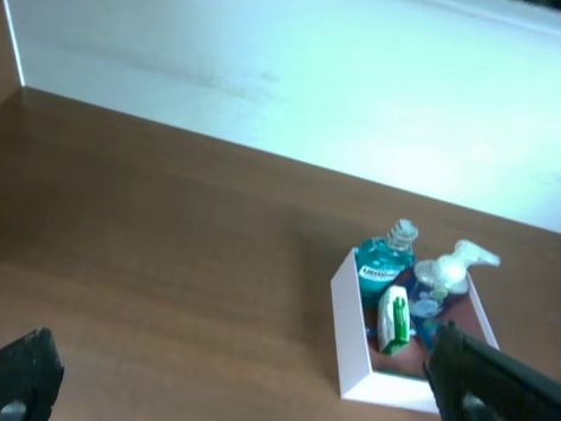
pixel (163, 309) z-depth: 535 mm
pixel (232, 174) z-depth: 770 mm
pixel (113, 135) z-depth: 755 mm
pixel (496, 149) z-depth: 804 mm
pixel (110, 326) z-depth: 495 mm
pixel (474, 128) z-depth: 775 mm
